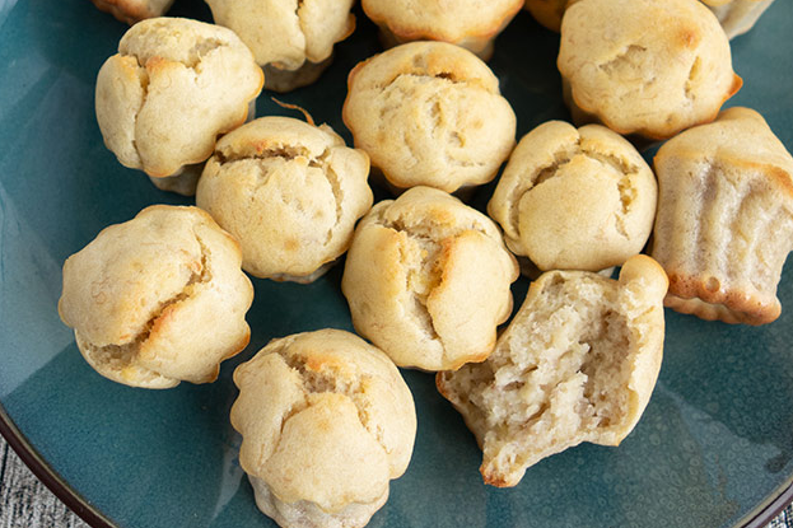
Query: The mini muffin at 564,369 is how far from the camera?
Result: around 32.9 cm
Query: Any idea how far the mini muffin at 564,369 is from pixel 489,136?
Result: around 5.7 cm
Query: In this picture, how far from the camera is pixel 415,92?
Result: around 34.5 cm
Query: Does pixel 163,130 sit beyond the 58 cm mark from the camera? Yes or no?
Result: no
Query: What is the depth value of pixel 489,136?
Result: around 34.6 cm
